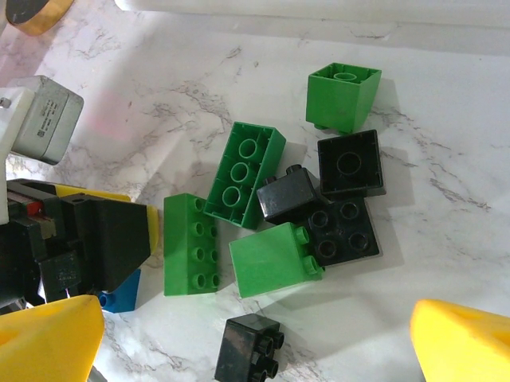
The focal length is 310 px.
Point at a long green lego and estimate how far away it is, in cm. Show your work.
Location: (190, 252)
Edge pixels: (191, 195), (191, 294)
Span in pixels = 294 − 195 = 99 px
True span ≈ 6.1 cm
Distance from the camera = focal length × true span / span in pixels = 310 × 6.1 / 99 = 19.1 cm
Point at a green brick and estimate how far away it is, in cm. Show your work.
Location: (343, 89)
Edge pixels: (307, 92), (372, 103)
Span in pixels = √((372 − 307)² + (103 − 92)²) = 66 px
True span ≈ 3.9 cm
Distance from the camera = focal length × true span / span in pixels = 310 × 3.9 / 66 = 18.3 cm
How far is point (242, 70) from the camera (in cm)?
24.3
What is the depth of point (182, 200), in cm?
20.1
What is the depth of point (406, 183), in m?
0.171
